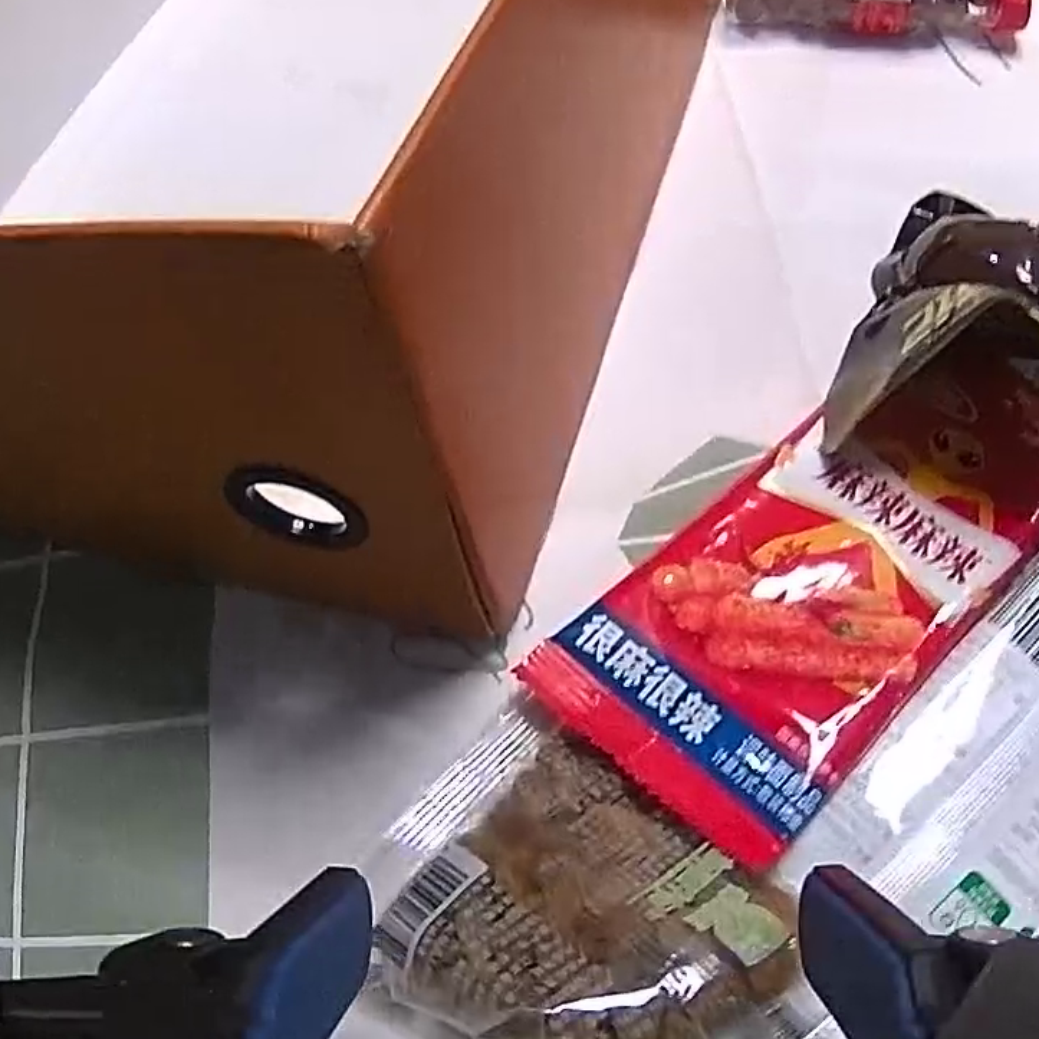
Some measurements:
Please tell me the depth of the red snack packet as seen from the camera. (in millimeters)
Roughly 206 millimeters

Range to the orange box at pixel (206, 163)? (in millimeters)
Roughly 297 millimeters

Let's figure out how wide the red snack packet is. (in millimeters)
Roughly 57 millimeters

